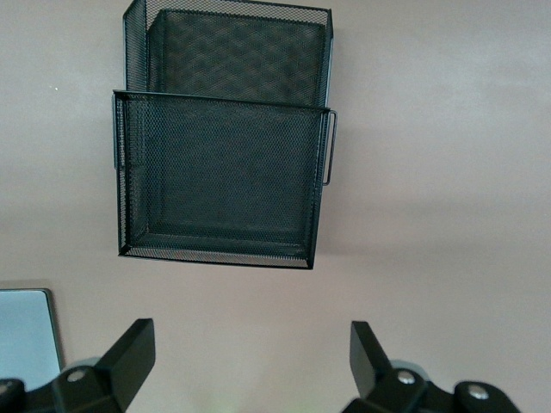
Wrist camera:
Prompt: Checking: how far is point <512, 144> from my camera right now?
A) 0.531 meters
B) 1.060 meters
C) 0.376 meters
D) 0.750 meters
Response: A) 0.531 meters

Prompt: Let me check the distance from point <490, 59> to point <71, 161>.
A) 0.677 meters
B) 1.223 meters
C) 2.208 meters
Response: A) 0.677 meters

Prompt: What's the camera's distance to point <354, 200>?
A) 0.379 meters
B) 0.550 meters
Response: B) 0.550 meters

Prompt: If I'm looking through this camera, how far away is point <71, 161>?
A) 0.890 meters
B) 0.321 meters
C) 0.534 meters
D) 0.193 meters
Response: C) 0.534 meters

